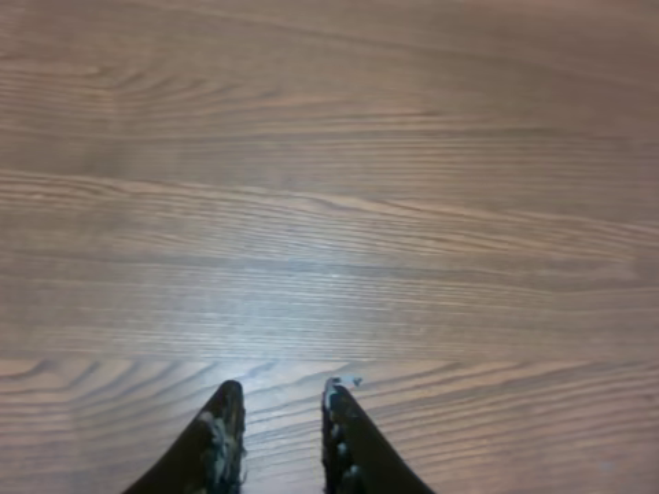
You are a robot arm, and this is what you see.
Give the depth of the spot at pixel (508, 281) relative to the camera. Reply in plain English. The spot at pixel (508, 281) sits 48cm from the camera.
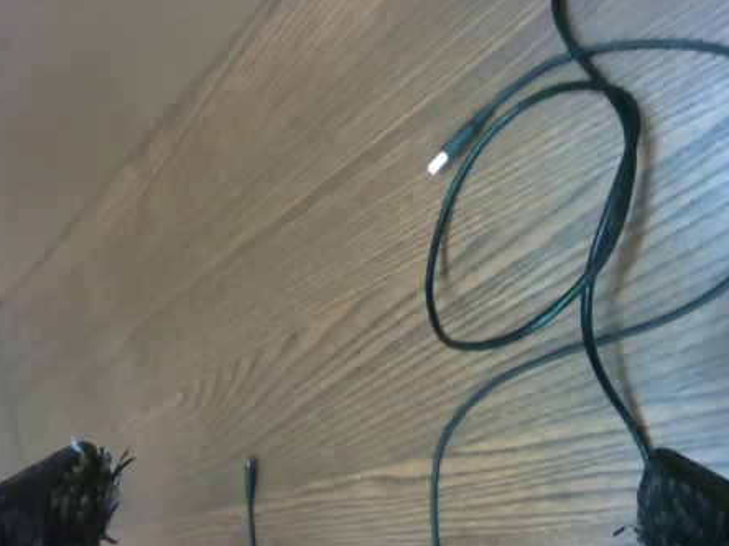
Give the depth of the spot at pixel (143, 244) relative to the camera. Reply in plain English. The spot at pixel (143, 244) sits 58cm from the camera.
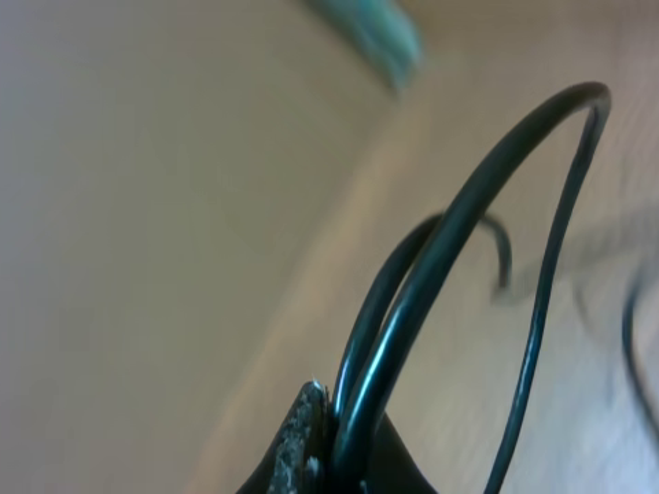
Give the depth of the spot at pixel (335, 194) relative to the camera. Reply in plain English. The spot at pixel (335, 194) sits 57cm from the camera.
